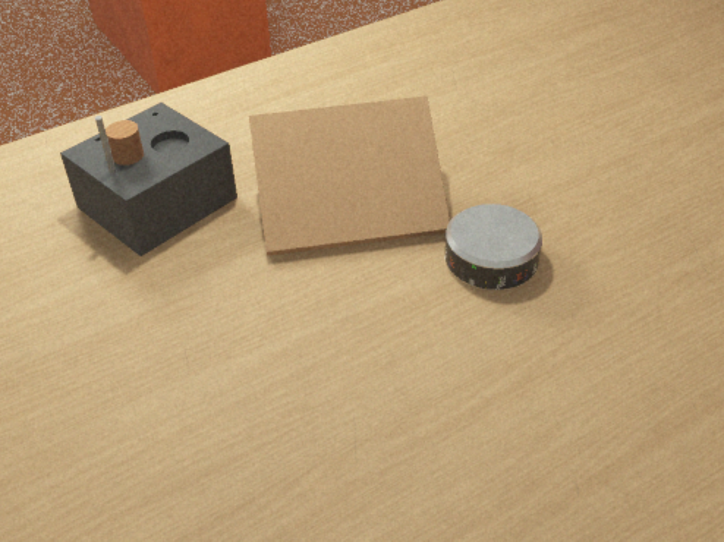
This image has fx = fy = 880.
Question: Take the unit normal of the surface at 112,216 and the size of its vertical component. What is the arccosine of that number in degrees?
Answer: 90 degrees

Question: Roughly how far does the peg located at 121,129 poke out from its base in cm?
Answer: 3.0 centimeters

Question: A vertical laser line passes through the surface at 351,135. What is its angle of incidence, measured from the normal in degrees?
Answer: 34 degrees

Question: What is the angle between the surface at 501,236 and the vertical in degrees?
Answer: 90 degrees

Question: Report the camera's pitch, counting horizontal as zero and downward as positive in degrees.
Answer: 44 degrees

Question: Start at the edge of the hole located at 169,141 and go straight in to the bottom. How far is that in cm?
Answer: 0.9 centimeters

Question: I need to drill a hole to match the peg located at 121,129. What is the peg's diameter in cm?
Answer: 2.9 centimeters

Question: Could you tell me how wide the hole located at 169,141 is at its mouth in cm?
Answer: 3.6 centimeters

